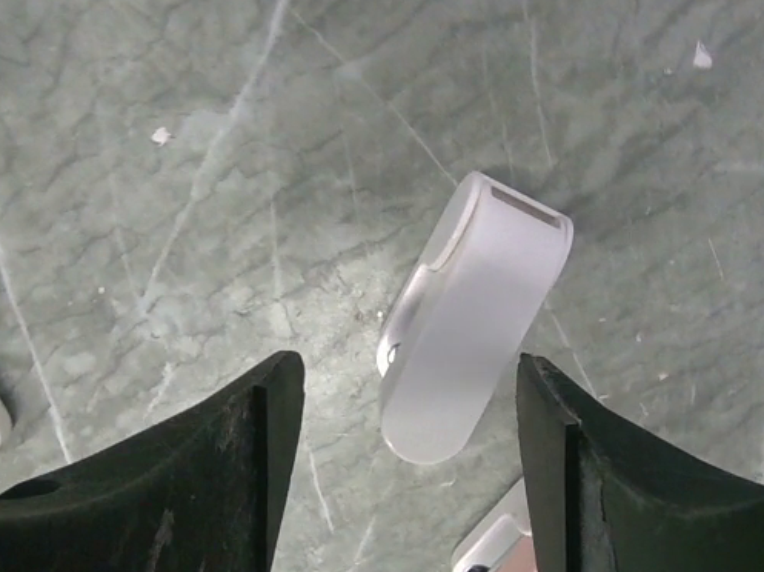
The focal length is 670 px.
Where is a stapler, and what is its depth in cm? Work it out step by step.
Location: (492, 259)
Edge pixels: (391, 448), (526, 195)
Span in pixels = √((526 − 391)² + (448 − 195)²) = 287 px
Real span ≈ 6.8 cm
Depth = focal length × real span ÷ span in pixels = 670 × 6.8 ÷ 287 = 15.9 cm
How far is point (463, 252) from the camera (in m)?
0.148
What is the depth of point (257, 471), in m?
0.123
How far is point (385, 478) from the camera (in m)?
0.211
